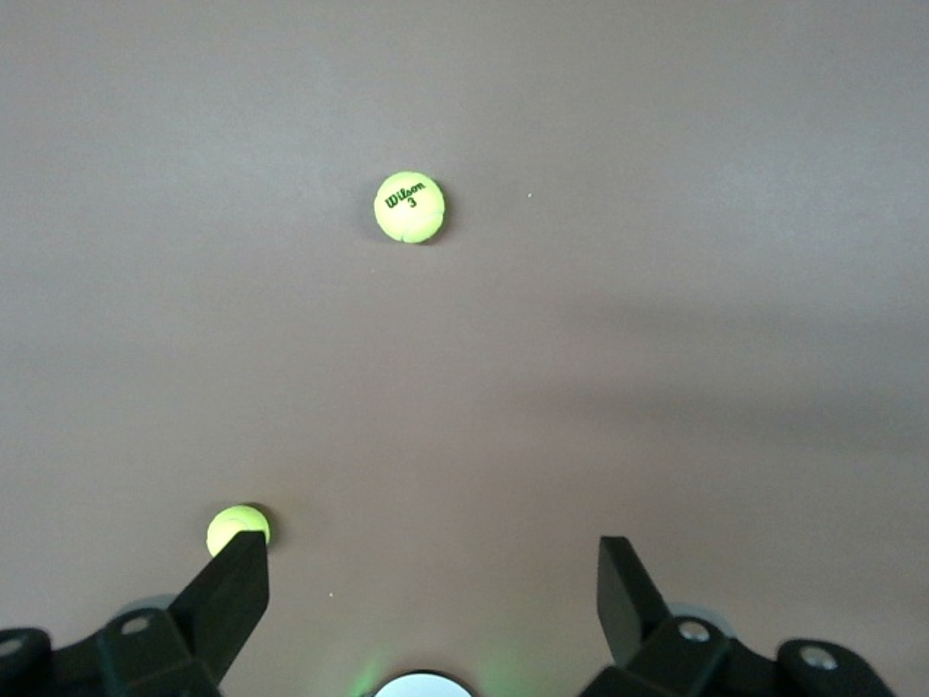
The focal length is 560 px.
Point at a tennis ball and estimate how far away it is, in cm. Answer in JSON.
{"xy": [411, 202], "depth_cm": 53.8}
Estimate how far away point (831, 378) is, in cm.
61.8
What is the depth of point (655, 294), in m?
0.606
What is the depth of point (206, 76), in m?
0.575
